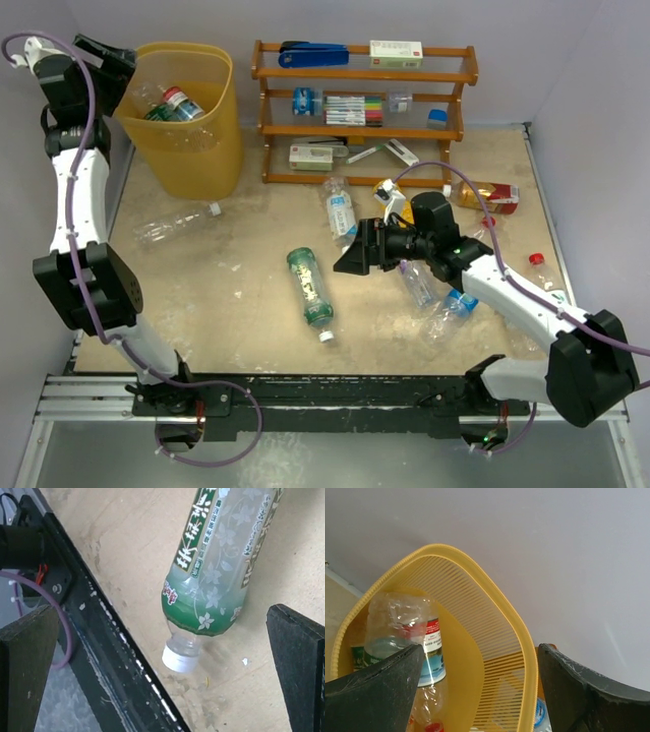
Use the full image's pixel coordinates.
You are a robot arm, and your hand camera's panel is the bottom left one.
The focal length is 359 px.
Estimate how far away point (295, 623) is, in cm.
11.9
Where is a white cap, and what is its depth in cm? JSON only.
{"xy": [181, 657], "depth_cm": 29.3}
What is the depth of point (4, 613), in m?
0.625
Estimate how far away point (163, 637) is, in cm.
36.9
